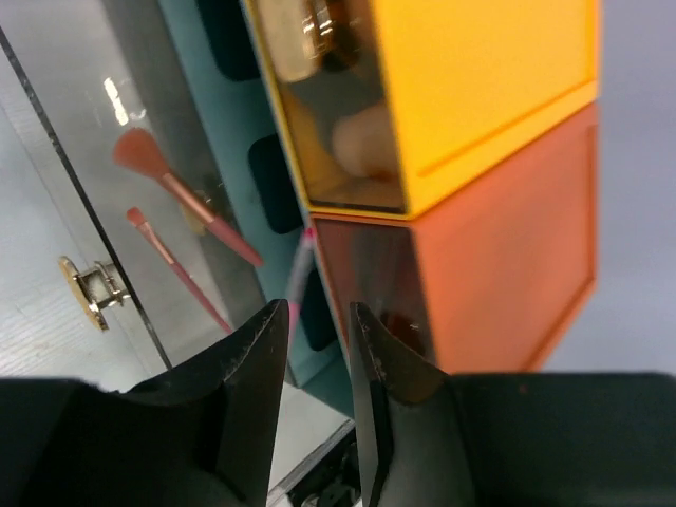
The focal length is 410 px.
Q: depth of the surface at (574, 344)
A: 58.2 centimeters
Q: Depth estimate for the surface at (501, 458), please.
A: 3.0 centimeters
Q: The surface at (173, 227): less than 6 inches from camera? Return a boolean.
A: false
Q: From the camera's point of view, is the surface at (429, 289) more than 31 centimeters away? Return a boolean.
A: false
